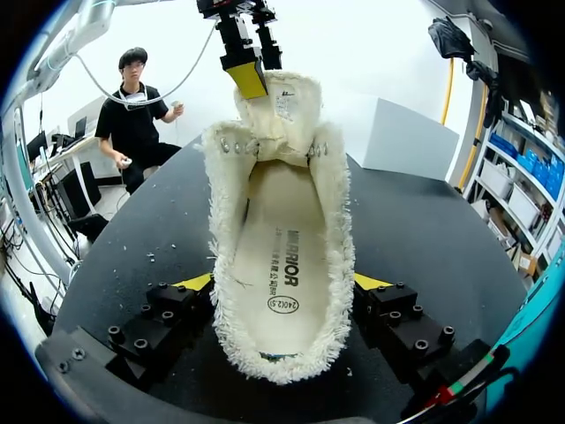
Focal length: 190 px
depth of point [147, 179]
Round it.
Answer: Approximately 24 centimetres.
Judge whether the tongue seen at [282, 111] lies more than 10 centimetres away from the camera. Reply YES or NO.
Answer: YES.
Need depth of the insole seen at [274, 256] from the camera. Round it.
Answer: Approximately 12 centimetres.
Estimate how far from the lens point [222, 74] is. Round it.
Answer: Approximately 118 centimetres.
How far does the camera sit from point [288, 103]? Round it.
Answer: Approximately 15 centimetres.
Estimate depth: point [154, 293]. Round it.
Answer: Approximately 6 centimetres.
Who's closer to the camera, point [412, 73] or point [380, 165]?
Answer: Point [380, 165].
please estimate depth for point [366, 63]
Round it.
Answer: Approximately 105 centimetres.
